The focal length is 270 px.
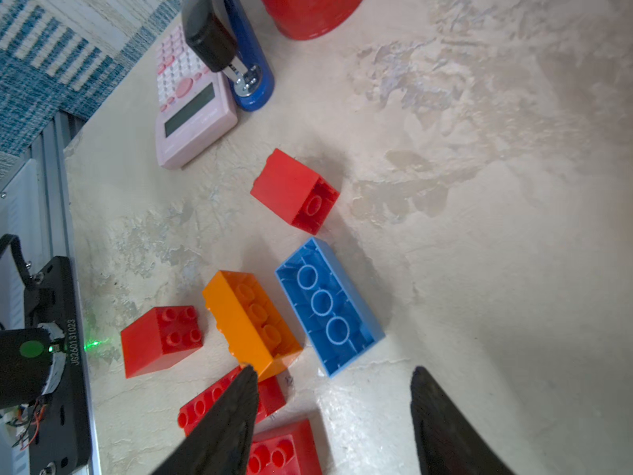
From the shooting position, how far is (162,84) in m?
0.270

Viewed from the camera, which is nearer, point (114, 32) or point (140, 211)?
point (140, 211)

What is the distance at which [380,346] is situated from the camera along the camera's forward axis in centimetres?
15.3

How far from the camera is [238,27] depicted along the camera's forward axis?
9.60 inches

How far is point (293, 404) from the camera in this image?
0.170 m

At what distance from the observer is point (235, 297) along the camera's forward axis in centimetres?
16.5

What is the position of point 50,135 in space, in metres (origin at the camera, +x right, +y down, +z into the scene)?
(-0.378, -0.135, 0.403)

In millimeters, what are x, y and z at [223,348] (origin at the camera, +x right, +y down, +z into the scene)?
(-68, 76, 201)

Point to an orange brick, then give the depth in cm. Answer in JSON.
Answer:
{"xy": [251, 319], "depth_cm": 16.1}

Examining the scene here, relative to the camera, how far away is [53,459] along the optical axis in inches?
9.79

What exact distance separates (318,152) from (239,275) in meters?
0.099

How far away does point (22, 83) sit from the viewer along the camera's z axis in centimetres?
36.8

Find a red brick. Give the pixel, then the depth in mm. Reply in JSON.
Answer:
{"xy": [294, 189], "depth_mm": 159}

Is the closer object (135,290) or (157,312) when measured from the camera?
(157,312)

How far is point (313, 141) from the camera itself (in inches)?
7.79

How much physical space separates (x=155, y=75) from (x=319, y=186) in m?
0.269

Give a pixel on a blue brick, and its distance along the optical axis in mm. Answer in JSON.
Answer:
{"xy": [328, 307], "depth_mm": 154}

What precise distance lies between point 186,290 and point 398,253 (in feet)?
0.572

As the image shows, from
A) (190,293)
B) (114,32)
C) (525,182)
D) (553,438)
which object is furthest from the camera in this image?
(114,32)

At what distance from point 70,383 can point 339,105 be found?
0.329 metres
